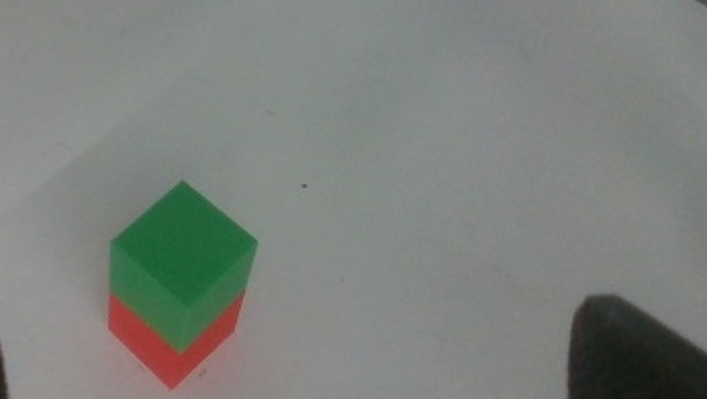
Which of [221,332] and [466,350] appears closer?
[221,332]

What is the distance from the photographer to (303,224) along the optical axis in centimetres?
59.4

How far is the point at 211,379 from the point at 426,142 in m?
0.23

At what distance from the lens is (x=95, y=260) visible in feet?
1.81

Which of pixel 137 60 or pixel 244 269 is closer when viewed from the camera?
pixel 244 269

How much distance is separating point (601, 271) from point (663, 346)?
0.52m

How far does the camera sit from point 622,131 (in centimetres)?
68.7

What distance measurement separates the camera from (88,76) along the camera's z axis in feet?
2.11

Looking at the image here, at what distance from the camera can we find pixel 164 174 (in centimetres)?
60.2

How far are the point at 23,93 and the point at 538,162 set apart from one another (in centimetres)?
36.0

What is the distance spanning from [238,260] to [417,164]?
0.795 ft

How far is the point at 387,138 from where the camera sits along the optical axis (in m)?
0.65

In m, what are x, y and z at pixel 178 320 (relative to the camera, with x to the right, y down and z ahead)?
(-0.080, 0.055, 0.420)

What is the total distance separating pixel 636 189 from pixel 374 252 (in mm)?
195

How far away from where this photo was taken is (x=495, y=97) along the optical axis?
0.69 metres

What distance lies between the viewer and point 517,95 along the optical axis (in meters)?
0.69

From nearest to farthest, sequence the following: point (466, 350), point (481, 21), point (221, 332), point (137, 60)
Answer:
1. point (221, 332)
2. point (466, 350)
3. point (137, 60)
4. point (481, 21)

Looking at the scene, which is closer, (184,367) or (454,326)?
(184,367)

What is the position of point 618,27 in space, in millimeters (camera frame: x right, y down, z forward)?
(209, -137, 755)

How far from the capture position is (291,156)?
2.060 ft

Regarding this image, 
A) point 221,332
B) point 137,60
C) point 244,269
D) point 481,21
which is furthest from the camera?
point 481,21

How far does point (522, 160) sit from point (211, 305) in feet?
0.96

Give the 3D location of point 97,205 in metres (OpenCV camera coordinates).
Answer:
(-0.163, 0.004, 0.578)
